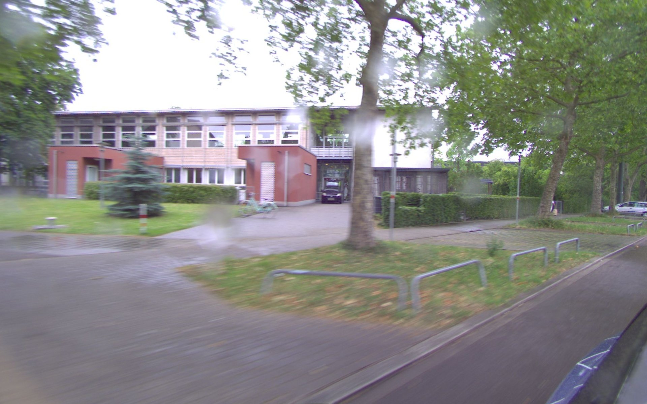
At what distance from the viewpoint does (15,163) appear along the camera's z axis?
1458 inches

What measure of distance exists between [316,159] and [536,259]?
2108 cm

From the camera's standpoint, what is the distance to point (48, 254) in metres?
7.03

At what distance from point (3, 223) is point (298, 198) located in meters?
14.3

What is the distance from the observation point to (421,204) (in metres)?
17.4

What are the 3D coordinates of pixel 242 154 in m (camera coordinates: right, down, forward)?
(-5.20, -2.89, 22.76)

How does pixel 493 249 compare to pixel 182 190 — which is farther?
pixel 182 190

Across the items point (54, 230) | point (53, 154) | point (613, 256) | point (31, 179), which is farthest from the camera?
point (31, 179)

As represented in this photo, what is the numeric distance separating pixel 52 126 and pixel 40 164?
355 cm

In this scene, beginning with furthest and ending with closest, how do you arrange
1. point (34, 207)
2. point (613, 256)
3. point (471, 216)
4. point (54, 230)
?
1. point (471, 216)
2. point (34, 207)
3. point (54, 230)
4. point (613, 256)

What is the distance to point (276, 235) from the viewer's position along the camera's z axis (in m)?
11.1

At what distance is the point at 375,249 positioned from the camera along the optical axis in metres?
7.91

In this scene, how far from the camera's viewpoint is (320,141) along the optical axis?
108ft

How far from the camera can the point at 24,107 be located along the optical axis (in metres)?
26.1

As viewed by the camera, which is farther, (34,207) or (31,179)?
(31,179)

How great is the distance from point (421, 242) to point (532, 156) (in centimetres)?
2870

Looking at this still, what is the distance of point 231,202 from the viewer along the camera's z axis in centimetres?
2305

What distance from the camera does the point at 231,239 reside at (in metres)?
9.88

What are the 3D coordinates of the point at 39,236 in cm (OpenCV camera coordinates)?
(-817, 108, 979)

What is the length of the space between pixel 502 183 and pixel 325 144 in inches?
929

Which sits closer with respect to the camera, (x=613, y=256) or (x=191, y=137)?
(x=613, y=256)

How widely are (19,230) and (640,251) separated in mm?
19025

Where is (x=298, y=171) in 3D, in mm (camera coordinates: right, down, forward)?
(-1353, -1701, 22188)
